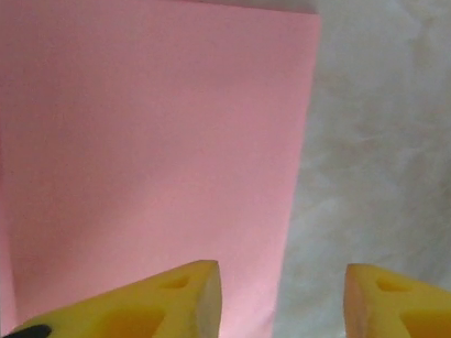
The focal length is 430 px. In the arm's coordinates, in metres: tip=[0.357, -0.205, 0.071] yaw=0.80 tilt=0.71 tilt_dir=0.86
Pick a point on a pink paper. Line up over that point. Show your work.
Pink paper: pixel (149, 113)
Spot straight below the gripper: (167, 184)
Offset right in the picture: about -0.003 m
Offset up in the picture: about 0.023 m
Picture right, in the arm's axes = (cos(yaw), sin(yaw)) = (cos(0.80), sin(0.80)) = (0.697, 0.717)
Picture up, in the arm's axes = (-sin(yaw), cos(yaw)) = (-0.717, 0.697)
Move = offset right * picture right + offset up * picture up = -0.003 * (0.697, 0.717) + 0.023 * (-0.717, 0.697) = (-0.019, 0.014) m
Target = tip + move = (0.357, -0.205) + (-0.019, 0.014) = (0.338, -0.191) m
Distance to move = sqrt((-0.019)^2 + 0.014^2) = 0.024 m
Already lined up (within 0.02 m)? 0.024 >= 0.02, so no
